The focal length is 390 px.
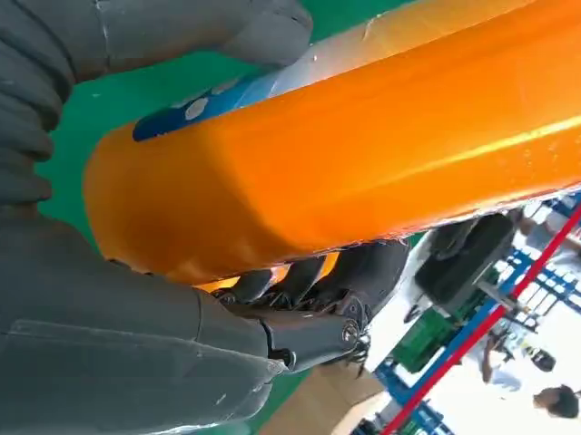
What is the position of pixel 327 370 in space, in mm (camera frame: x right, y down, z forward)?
(77, 316, 804)

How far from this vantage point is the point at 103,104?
0.248m

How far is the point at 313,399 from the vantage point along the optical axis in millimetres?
779

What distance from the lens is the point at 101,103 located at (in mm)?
247

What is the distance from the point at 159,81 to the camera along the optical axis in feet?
0.852

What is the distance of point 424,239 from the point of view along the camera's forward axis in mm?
812

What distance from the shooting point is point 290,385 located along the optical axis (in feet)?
2.502

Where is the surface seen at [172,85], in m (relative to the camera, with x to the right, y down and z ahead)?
(-0.078, -0.088, 0.267)

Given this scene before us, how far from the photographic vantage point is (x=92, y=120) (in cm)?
24.8

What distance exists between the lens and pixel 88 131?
25.1 centimetres

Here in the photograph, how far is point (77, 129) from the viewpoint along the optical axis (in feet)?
0.807
